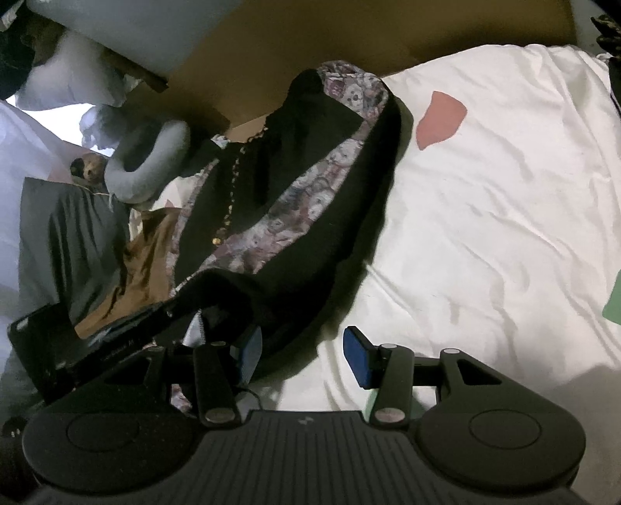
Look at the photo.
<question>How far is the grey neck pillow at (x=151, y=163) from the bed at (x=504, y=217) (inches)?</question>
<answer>Approximately 27.7 inches</answer>
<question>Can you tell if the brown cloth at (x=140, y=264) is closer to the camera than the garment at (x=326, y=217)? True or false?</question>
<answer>False</answer>
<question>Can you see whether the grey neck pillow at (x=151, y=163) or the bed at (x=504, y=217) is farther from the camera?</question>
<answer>The grey neck pillow</answer>
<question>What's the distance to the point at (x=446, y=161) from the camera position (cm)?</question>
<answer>Approximately 23.3 centimetres</answer>
